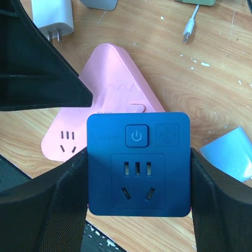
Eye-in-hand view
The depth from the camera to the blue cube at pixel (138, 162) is 0.126 metres.
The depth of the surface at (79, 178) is 0.118 metres.
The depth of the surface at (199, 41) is 0.223 metres.
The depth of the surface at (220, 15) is 0.217 metres.
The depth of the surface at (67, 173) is 0.104 metres.
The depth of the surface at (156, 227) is 0.231 metres.
